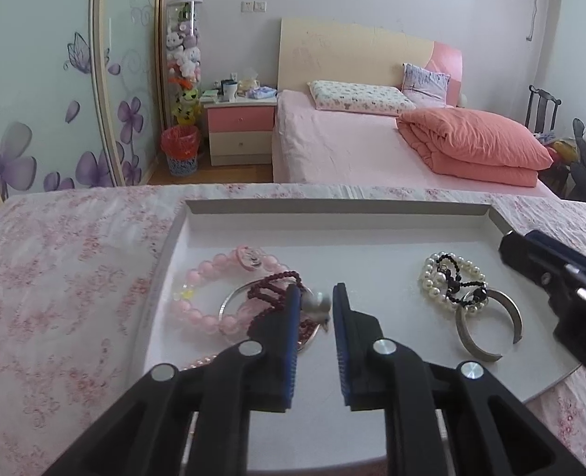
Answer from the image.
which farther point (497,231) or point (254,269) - Point (497,231).
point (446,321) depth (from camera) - 19.3 cm.
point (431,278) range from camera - 21.8 cm.
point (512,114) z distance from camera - 210.0 cm.
